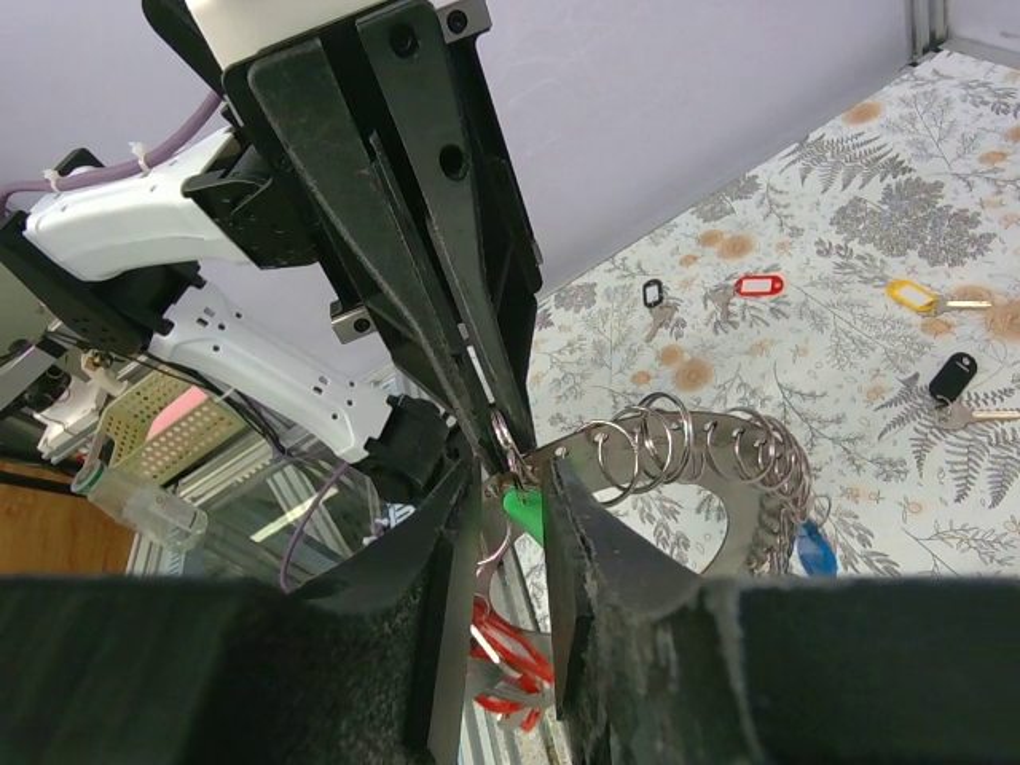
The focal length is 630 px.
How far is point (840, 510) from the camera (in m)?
0.474
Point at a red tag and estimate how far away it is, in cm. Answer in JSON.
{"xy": [759, 286], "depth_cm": 65.0}
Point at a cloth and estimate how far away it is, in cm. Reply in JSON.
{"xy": [904, 190], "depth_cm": 63.5}
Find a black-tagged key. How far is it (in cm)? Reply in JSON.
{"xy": [947, 386], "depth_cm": 48.3}
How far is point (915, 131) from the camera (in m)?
0.678
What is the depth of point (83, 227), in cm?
37.4
